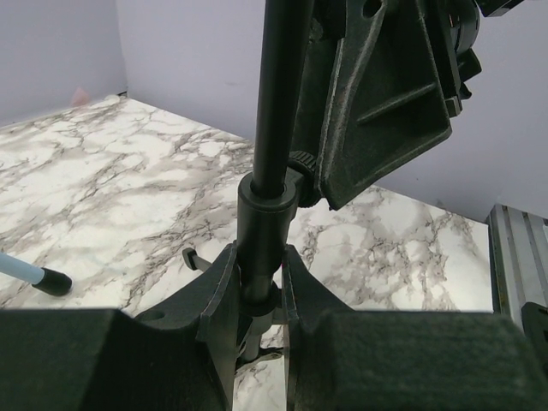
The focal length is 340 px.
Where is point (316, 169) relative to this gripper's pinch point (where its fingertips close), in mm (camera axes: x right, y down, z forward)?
(21, -33, -29)

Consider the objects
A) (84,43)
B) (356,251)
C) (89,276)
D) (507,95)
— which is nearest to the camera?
(89,276)

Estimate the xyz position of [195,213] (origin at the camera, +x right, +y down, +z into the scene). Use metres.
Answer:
(-0.100, 0.005, 0.413)

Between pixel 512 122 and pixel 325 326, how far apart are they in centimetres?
54.6

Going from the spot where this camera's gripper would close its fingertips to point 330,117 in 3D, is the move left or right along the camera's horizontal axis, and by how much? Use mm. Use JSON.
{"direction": "right", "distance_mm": 26}

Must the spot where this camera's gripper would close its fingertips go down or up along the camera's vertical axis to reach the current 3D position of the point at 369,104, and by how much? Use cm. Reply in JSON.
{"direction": "up", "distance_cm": 6.0}

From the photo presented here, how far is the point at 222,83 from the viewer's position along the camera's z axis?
2.024ft

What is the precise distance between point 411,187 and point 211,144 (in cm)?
34.7

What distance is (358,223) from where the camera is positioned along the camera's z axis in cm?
44.3

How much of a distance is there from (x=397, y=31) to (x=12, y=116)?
0.630 meters

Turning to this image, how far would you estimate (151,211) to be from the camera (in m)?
0.403

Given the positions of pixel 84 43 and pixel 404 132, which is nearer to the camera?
pixel 404 132

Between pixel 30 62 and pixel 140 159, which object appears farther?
pixel 30 62

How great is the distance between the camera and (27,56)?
0.525 m

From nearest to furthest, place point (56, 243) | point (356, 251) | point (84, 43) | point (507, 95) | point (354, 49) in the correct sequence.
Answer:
point (354, 49) < point (56, 243) < point (356, 251) < point (507, 95) < point (84, 43)

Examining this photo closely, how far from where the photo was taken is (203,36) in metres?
0.587

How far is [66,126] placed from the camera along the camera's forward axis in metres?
0.549

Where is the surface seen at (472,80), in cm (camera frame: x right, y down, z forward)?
(26.6, -17.5, 45.2)

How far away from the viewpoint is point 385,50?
0.452 feet

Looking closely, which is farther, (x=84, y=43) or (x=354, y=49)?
(x=84, y=43)

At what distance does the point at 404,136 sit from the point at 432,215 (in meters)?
0.384

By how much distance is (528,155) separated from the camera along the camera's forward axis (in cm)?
46.9

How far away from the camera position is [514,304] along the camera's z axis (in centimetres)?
36.6

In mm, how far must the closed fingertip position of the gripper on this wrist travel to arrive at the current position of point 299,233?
264

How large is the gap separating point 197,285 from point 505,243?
49.2cm

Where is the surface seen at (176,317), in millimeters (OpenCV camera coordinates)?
(-22, 23, 73)

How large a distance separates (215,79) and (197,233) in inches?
14.06
